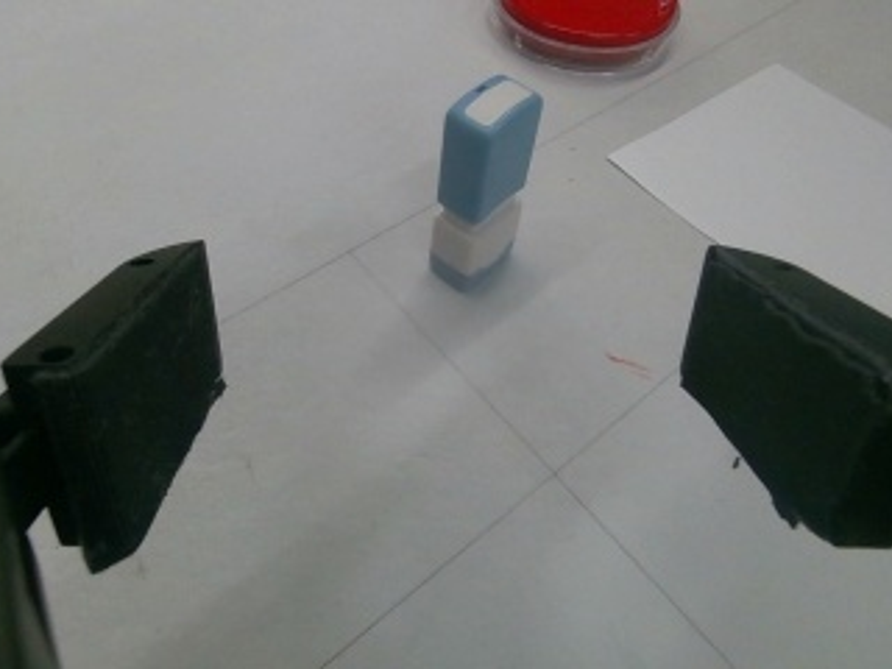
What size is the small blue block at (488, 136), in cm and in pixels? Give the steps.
Physical size ≈ 3.5 cm
Endpoints: (469, 221), (502, 77)
Size in pixels = √((502 - 469)² + (221 - 77)²) = 148 px
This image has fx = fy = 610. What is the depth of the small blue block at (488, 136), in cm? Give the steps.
Distance = focal length × physical size / size in pixels = 610 × 3.5 / 148 = 14.4 cm
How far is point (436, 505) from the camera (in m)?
0.15
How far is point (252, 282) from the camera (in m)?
0.18
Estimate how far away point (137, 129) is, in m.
0.22
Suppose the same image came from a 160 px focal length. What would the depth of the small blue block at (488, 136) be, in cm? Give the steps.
Distance = focal length × physical size / size in pixels = 160 × 3.5 / 148 = 3.8 cm
